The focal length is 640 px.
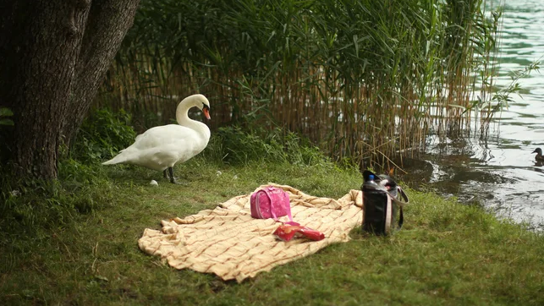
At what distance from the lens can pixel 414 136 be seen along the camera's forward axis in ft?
26.0

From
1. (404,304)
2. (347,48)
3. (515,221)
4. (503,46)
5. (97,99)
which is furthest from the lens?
(503,46)

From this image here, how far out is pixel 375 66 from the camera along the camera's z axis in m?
7.23

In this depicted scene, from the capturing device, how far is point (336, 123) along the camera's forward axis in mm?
7628

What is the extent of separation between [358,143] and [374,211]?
2.97 metres

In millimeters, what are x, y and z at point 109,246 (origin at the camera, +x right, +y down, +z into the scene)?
(-1187, 684, 4729)

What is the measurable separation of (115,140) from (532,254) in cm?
468

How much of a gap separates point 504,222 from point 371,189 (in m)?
1.52

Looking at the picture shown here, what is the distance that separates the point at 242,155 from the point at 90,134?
1.70 meters

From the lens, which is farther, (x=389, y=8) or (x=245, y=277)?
(x=389, y=8)

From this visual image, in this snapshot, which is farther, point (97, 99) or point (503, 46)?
point (503, 46)

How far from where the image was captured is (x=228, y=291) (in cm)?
399

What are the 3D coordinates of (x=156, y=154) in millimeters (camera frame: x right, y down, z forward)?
(-1100, 12, 6136)

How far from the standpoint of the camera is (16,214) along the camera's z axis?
5.04m

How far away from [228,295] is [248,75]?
166 inches

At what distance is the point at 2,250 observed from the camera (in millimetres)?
4632

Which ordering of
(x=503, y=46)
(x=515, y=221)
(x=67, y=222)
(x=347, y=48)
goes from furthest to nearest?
1. (x=503, y=46)
2. (x=347, y=48)
3. (x=515, y=221)
4. (x=67, y=222)

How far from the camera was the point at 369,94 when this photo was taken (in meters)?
7.48

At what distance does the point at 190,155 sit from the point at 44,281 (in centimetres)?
253

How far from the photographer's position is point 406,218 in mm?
5308

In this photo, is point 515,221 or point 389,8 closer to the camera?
point 515,221

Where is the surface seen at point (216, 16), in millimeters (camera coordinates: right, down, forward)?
(-668, -1638, 7734)

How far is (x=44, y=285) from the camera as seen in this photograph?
411 centimetres
